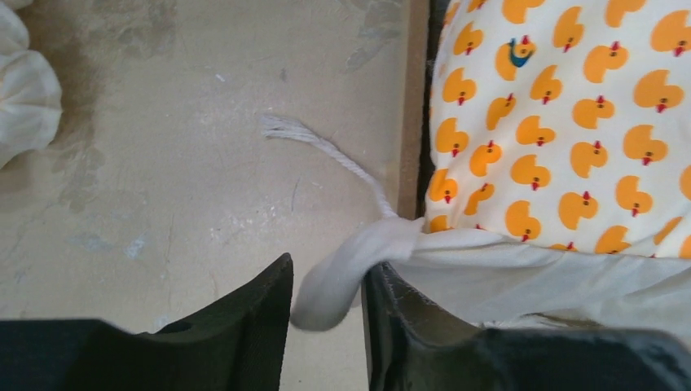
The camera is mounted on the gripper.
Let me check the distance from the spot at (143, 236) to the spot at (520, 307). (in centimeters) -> roughly 28.8 centimeters
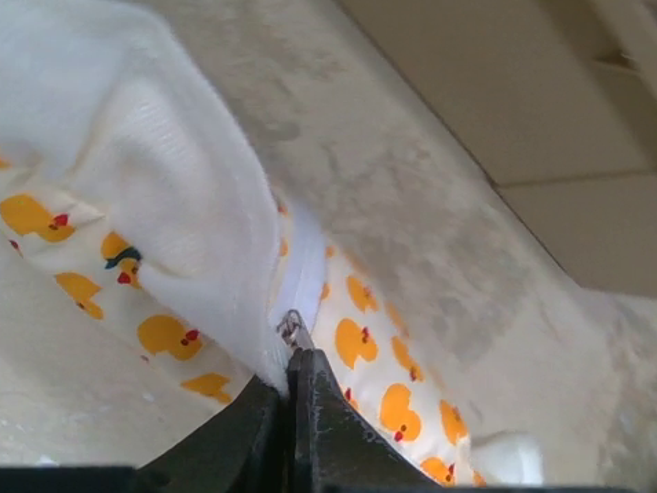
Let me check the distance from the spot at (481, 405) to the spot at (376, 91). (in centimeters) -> roughly 20.0 centimeters
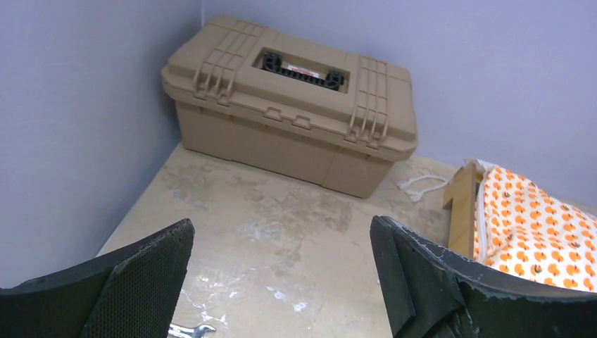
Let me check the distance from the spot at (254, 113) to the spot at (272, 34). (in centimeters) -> roughly 20.7 centimeters
